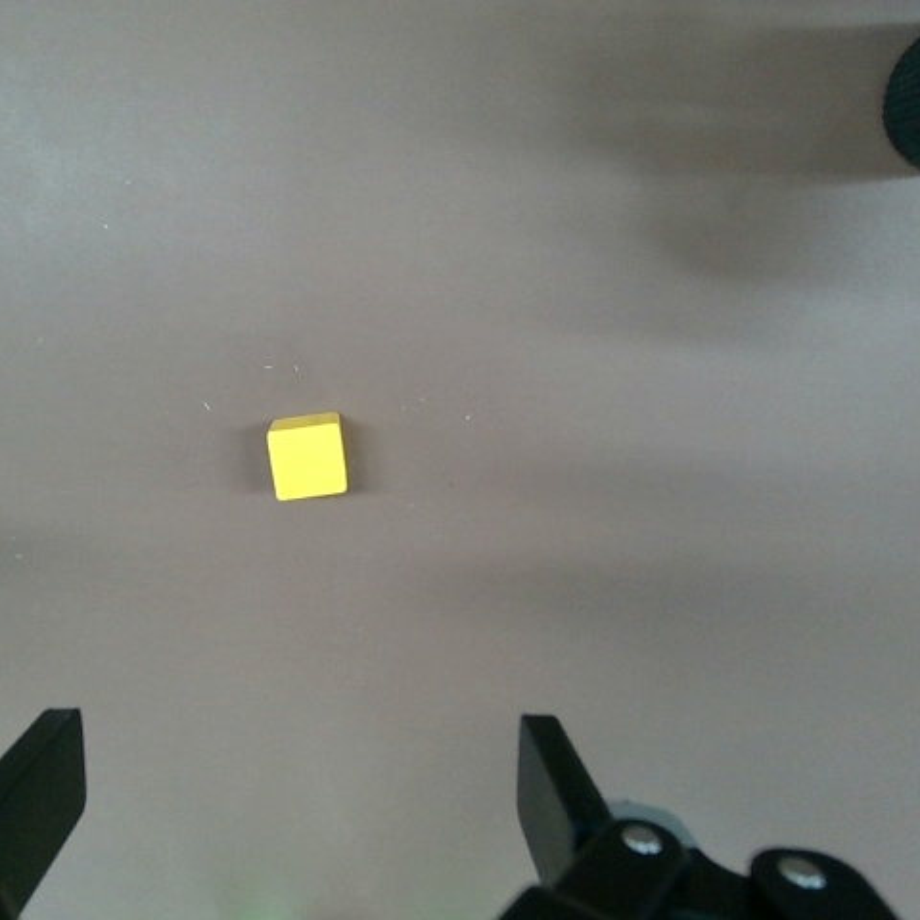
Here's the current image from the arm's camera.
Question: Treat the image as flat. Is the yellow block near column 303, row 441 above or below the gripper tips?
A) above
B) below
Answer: A

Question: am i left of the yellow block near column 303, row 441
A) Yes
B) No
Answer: B

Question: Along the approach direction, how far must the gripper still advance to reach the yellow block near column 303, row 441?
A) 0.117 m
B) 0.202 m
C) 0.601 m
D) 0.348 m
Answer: D

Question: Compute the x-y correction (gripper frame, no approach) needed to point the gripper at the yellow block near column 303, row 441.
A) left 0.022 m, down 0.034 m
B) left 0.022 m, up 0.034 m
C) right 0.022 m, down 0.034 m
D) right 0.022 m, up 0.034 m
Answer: B

